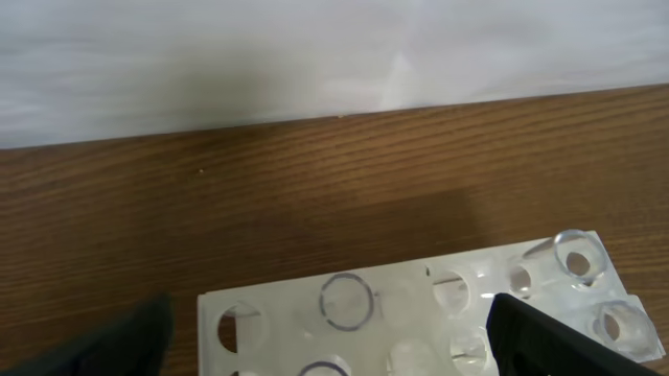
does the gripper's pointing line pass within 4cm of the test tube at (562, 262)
No
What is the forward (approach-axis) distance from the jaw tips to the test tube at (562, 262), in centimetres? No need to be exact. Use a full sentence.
The test tube at (562, 262) lies ahead of the gripper tips, along the gripper axis, by 5cm.
